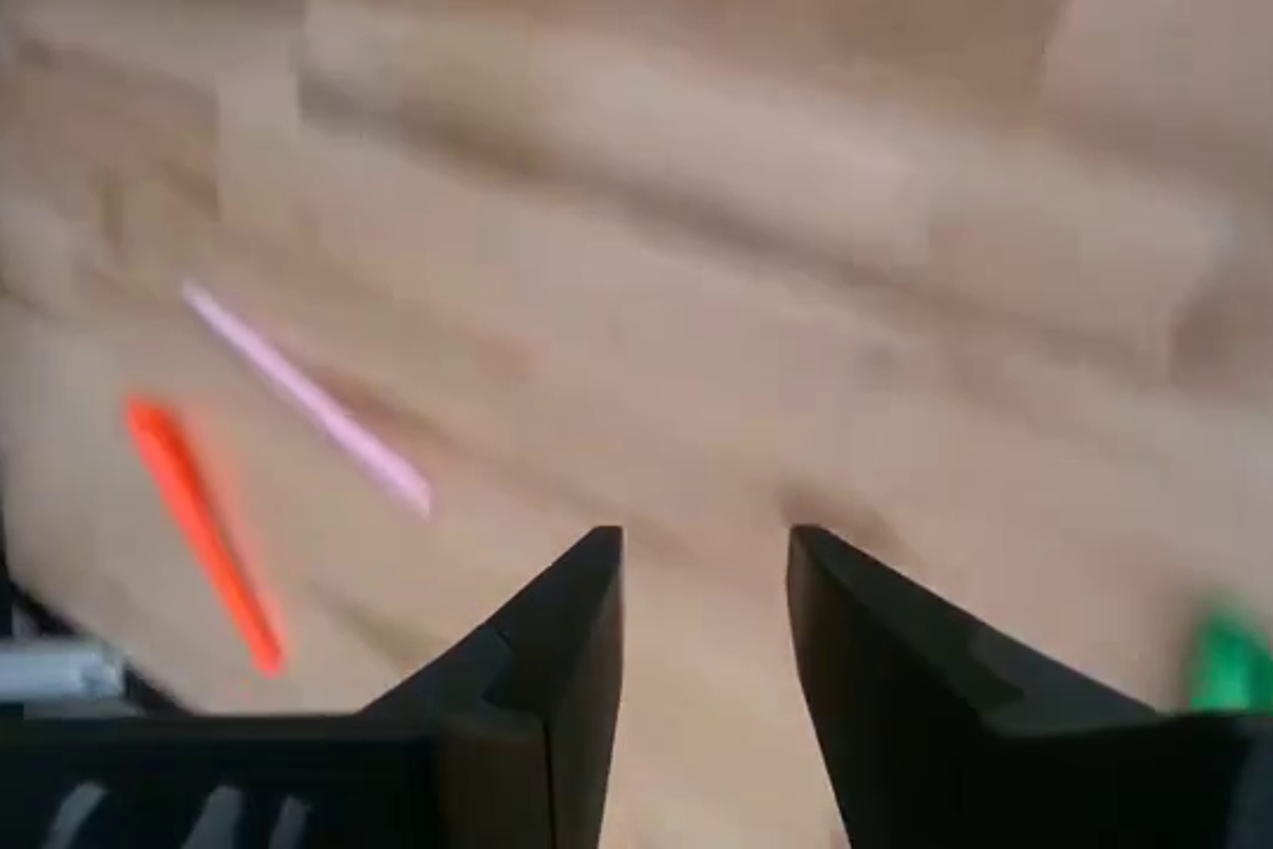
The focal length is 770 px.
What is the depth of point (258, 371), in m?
0.315
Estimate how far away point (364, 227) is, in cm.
27.0
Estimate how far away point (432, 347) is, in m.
0.271
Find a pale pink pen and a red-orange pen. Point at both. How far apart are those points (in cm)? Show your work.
Pale pink pen: pixel (383, 463), depth ≈ 29.6 cm
Red-orange pen: pixel (159, 435), depth ≈ 34.2 cm
Offset across the image ≈ 11.8 cm
Depth offset = 34.2 − 29.6 = 4.6 cm
Straight-line distance = √(offset across the image² + depth offset²) = √(11.8² + 4.6²) = 12.7 cm
